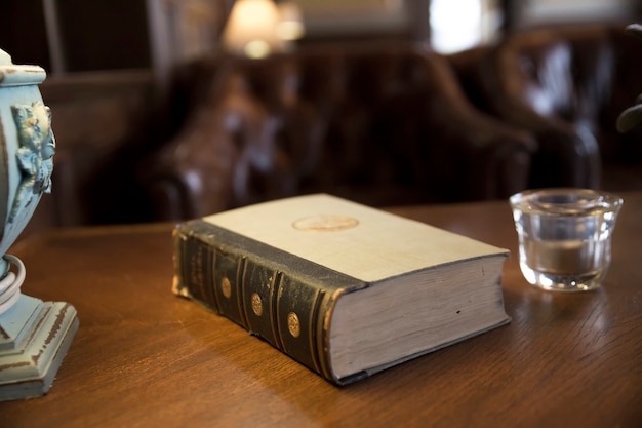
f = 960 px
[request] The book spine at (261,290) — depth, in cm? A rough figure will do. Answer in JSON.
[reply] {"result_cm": 71}
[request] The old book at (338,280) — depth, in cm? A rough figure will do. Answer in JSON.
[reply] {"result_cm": 66}
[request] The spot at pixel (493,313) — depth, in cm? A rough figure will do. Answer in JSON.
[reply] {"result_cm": 74}
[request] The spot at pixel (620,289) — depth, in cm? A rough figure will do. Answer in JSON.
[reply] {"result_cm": 81}
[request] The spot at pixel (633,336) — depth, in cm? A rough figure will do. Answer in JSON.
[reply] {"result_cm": 72}
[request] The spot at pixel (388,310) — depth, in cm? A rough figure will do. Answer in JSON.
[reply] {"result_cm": 68}
